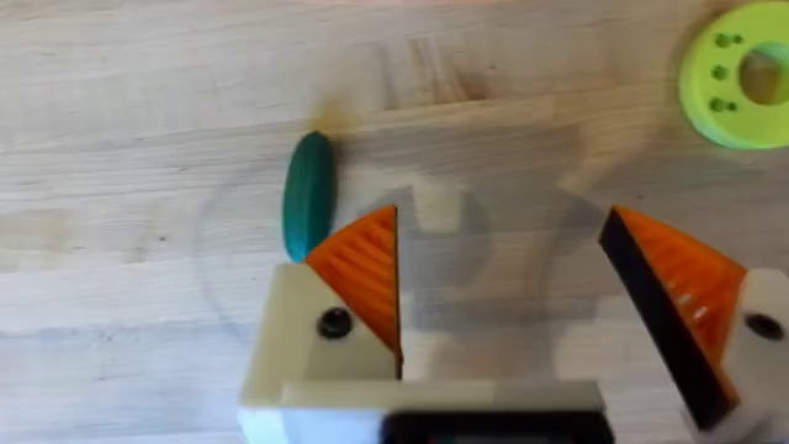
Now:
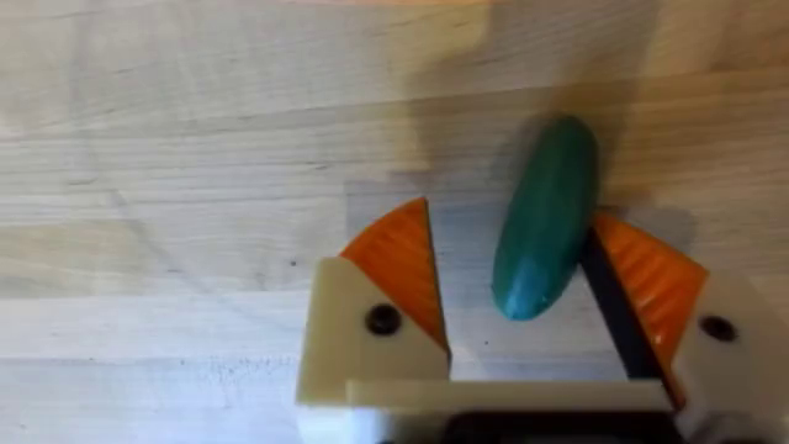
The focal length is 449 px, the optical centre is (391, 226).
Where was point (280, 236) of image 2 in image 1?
[154, 218]
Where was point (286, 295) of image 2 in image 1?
[157, 265]
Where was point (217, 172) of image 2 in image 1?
[117, 174]
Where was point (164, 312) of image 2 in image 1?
[65, 285]
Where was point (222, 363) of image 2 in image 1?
[102, 328]
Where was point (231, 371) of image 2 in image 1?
[108, 335]
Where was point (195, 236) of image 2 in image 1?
[97, 221]
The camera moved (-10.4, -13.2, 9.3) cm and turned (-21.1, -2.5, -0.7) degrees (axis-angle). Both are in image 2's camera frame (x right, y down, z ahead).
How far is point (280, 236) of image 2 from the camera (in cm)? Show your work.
Same point in image 1: (154, 218)
Lens distortion: small
Corrected for the turn = (154, 218) rotated by (21.1, 2.5, 0.7) degrees = (162, 43)
Parallax in y = 43 − 236 = -193 px
Pixels from centre = 43 − 226 = -183 px
Depth = (focal length × move down − pixels from centre × move ahead) / parallax = (449 × (-13.2) − (-183) × 9.3) / (-193) = (-5926.8 − (-1701.9)) / (-193) = -4224.9 / (-193) = 21.9 cm
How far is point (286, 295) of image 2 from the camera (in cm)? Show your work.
Same point in image 1: (157, 265)
Lens distortion: small
Corrected for the turn = (157, 265) rotated by (21.1, 2.5, 0.7) degrees = (174, 94)
Parallax in y = 94 − 295 = -201 px
Pixels from centre = 94 − 226 = -132 px
Depth = (focal length × move down − pixels from centre × move ahead) / parallax = (449 × (-13.2) − (-132) × 9.3) / (-201) = (-5926.8 − (-1227.6)) / (-201) = -4699.2 / (-201) = 23.4 cm
